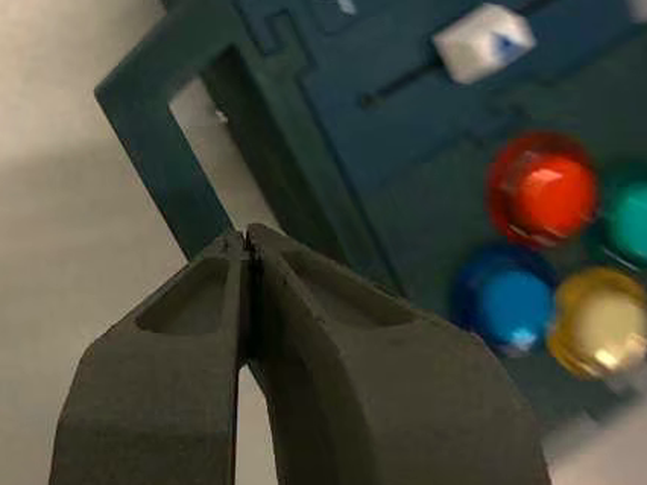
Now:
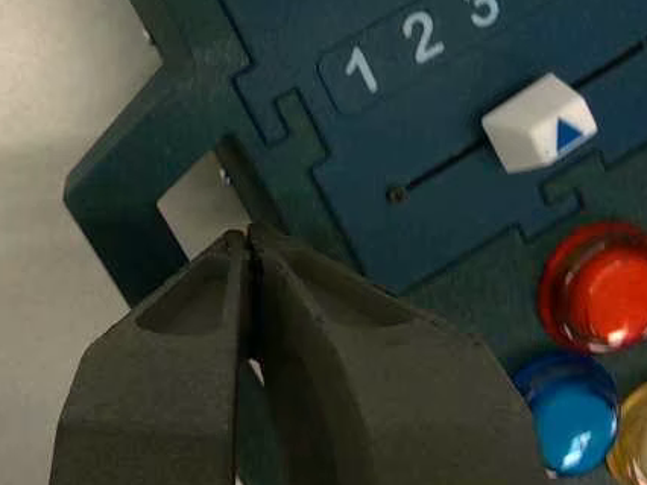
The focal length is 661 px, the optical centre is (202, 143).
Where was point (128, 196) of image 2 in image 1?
[148, 99]
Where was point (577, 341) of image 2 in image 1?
[522, 235]
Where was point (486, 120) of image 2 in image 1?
[441, 40]
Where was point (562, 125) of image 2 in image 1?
[501, 39]
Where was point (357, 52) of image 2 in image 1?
out of view
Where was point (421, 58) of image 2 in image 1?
out of view
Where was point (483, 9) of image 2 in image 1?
out of view
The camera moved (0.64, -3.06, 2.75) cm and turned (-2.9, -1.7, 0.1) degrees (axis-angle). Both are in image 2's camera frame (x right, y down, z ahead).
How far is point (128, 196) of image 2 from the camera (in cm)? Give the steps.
In image 1: (148, 99)
Lens distortion: small
Without the rotation = (148, 99) rotated by (2.9, 1.7, -0.1) degrees = (167, 65)
Disparity in y = 65 - 196 = -131 px
Pixels from centre = 65 - 143 = -78 px
Depth = (focal length × move down - pixels from centre × move ahead) / disparity = (661 × (-3.06) - (-78) × 2.75) / (-131) = (-2022.66 - (-214.5)) / (-131) = -1808.16 / (-131) = 13.8 cm
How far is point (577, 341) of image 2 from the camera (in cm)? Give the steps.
In image 1: (522, 235)
Lens distortion: small
Without the rotation = (522, 235) rotated by (2.9, 1.7, -0.1) degrees = (545, 202)
Disparity in y = 202 - 341 = -139 px
Pixels from centre = 202 - 143 = 59 px
Depth = (focal length × move down - pixels from centre × move ahead) / disparity = (661 × (-3.06) - 59 × 2.75) / (-139) = (-2022.66 - 162.25) / (-139) = -2184.91 / (-139) = 15.7 cm
